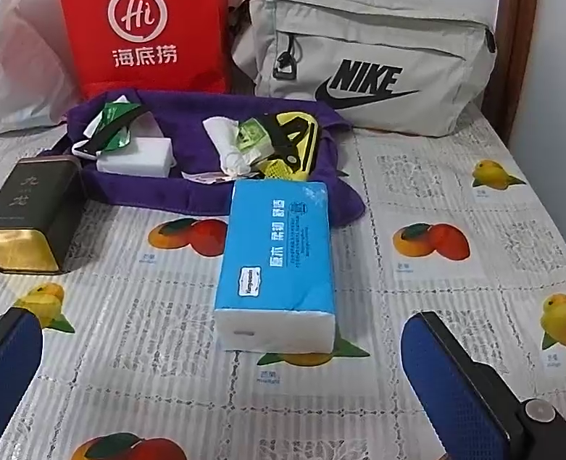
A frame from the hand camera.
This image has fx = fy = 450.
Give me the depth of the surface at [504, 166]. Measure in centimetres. 55.7 cm
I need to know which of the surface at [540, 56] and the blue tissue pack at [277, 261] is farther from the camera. the surface at [540, 56]
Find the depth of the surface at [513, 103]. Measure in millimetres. 737 mm
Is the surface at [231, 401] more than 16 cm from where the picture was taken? yes
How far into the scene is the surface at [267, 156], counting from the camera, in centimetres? 49.7 cm
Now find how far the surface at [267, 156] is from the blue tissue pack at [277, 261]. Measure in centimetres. 18.7 cm
